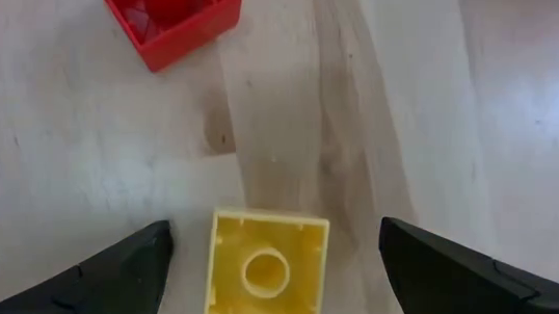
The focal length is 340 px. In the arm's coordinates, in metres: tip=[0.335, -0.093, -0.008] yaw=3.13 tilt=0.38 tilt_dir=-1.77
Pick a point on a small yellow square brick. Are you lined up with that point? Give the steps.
Small yellow square brick: pixel (265, 273)
Where the gripper would land: (282, 238)
Gap right in the image ~ -0.007 m
Gap up in the image ~ -0.008 m
Image right, in the arm's axes = (cos(yaw), sin(yaw)) = (cos(3.13), sin(3.13)) = (-1.000, 0.012)
Image up, in the arm's axes = (-sin(yaw), cos(yaw)) = (-0.012, -1.000)
Move = gap right * image right + gap up * image up = -0.007 * (-1.000, 0.012) + (-0.008) * (-0.012, -1.000) = (0.007, 0.008) m
New position = tip + move = (0.335, -0.093) + (0.007, 0.008) = (0.342, -0.085) m
Distance to move = sqrt(0.007**2 + 0.008**2) = 0.011 m
Lined up (within 0.02 m)? 0.011 < 0.02, so yes
